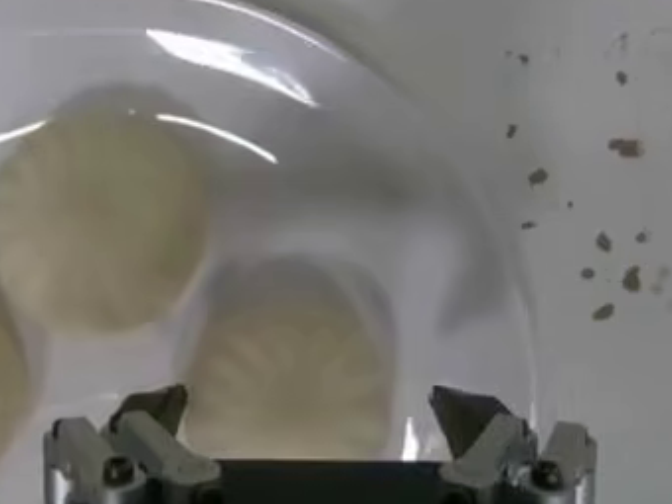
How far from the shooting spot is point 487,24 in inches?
10.55

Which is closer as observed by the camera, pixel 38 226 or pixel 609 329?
pixel 38 226

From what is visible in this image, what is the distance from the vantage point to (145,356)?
9.70 inches

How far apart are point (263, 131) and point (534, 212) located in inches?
4.54

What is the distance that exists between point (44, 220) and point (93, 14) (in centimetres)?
7.7

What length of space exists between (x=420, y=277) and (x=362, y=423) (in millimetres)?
63

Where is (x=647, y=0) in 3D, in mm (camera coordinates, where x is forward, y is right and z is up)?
(278, 128, 104)

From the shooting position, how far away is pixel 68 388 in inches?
9.49

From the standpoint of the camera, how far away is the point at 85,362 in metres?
0.242

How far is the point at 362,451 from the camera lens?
0.871ft

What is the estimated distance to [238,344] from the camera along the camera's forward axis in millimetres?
245

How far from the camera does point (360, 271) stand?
258 millimetres

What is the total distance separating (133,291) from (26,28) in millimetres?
103

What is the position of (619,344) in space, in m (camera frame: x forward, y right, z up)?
(0.279, 0.117, -0.038)

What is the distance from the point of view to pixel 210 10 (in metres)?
0.234

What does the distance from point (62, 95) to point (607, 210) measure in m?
0.222

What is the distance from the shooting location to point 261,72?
0.242 m

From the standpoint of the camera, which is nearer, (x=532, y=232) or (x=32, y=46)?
(x=32, y=46)

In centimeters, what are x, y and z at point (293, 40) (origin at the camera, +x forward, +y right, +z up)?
(24.0, -1.6, 7.9)

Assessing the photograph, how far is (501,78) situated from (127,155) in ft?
0.500

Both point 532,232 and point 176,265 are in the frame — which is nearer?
point 176,265
